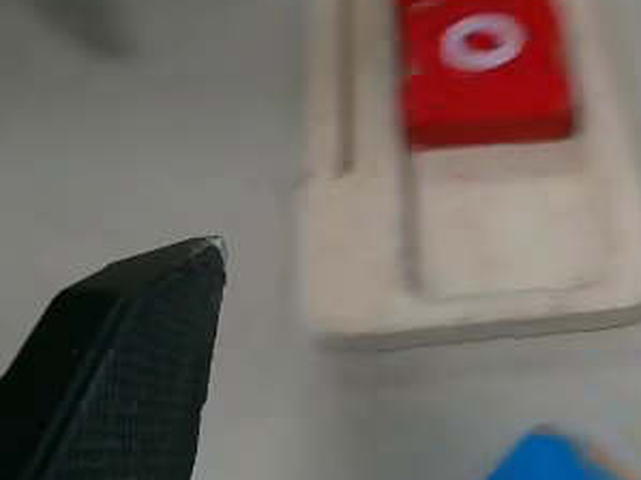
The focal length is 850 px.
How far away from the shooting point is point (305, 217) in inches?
5.98

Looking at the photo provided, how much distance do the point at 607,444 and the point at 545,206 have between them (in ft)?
0.141

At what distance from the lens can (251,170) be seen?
167mm

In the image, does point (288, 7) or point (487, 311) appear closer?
point (487, 311)

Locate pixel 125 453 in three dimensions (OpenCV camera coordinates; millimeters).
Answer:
(-16, 18, 74)

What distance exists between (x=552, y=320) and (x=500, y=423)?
0.019 metres

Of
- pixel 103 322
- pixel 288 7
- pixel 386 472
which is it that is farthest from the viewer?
pixel 288 7

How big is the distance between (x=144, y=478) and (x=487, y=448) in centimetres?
7.0

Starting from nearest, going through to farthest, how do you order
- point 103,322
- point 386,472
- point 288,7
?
point 103,322
point 386,472
point 288,7

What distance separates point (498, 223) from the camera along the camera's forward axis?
0.150 m

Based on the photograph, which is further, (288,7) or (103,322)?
(288,7)

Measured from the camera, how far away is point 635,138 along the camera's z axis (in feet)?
0.512

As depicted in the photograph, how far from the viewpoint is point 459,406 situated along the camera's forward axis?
0.454ft

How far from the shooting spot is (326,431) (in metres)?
0.140

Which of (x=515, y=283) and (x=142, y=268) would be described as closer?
(x=142, y=268)

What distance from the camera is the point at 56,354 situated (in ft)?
0.235

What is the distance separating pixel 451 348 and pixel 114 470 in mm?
81

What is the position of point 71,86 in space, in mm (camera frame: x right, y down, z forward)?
(-52, -32, 184)

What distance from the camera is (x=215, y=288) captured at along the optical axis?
3.98 inches

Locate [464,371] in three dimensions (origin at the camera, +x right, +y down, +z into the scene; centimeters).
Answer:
(2.4, 2.2, 14.1)

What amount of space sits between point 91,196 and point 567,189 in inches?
3.56

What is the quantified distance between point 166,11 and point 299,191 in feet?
0.207

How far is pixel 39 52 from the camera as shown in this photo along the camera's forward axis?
0.626ft
